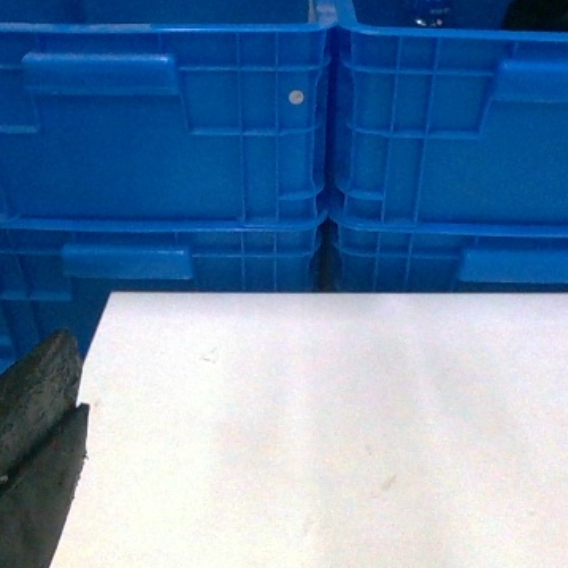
(1) how far is the blue crate located at (97, 78) off the gripper centerline, left or right?
Solution: 5.4 in to the left
(2) how much further forward from fingertips to the blue crate located at (97, 78)
Solution: roughly 13.2 in
